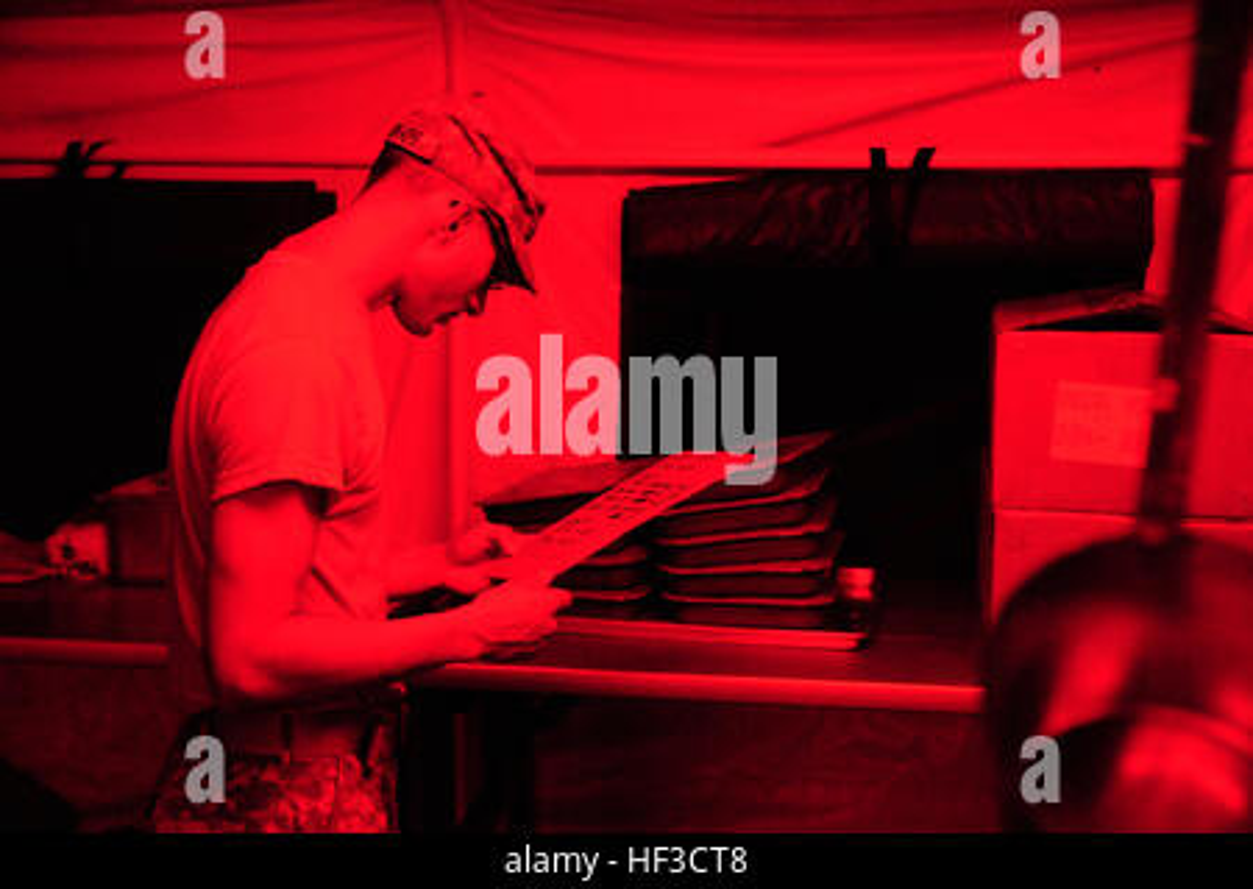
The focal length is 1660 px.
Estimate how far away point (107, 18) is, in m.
3.294
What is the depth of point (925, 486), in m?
3.042
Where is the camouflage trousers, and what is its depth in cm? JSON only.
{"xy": [288, 792], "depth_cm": 221.8}
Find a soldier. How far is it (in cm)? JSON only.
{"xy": [327, 489], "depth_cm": 206.7}
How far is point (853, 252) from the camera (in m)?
2.830
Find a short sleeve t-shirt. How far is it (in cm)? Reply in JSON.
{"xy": [282, 433], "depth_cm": 198.1}
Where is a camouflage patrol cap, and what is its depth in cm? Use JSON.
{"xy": [480, 176], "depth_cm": 224.5}
